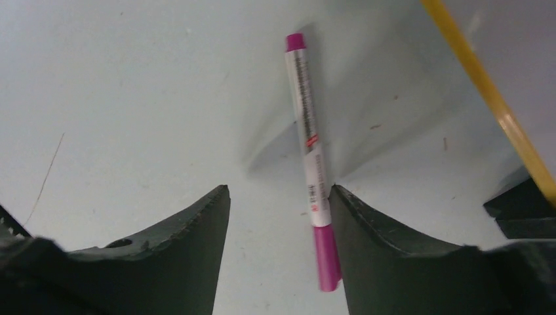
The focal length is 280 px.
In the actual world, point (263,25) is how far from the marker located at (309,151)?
6.8 cm or so.
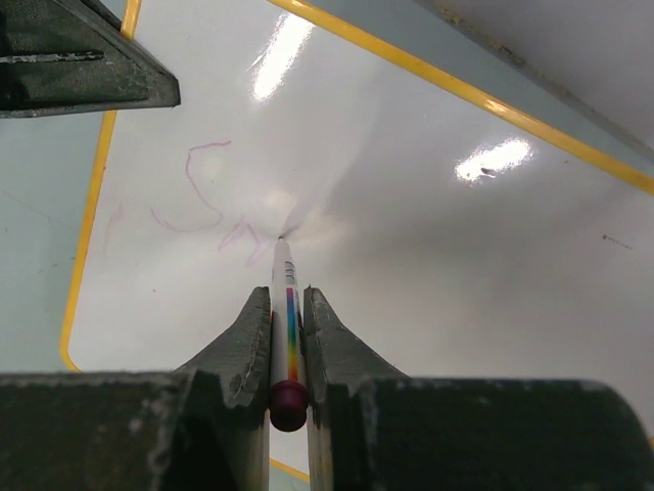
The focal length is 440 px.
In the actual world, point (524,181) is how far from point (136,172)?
18.8 cm or so.
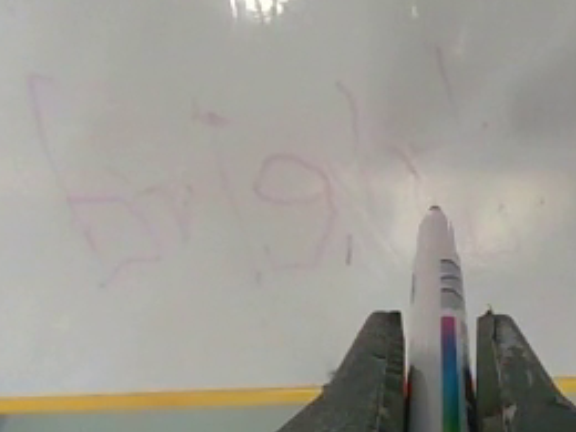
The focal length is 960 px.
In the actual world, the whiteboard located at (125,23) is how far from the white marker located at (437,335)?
19.2 cm or so.
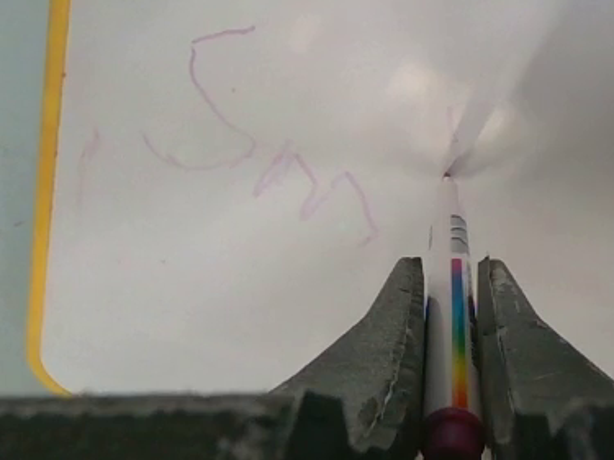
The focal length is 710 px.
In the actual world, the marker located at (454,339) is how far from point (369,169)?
12.9 cm or so.
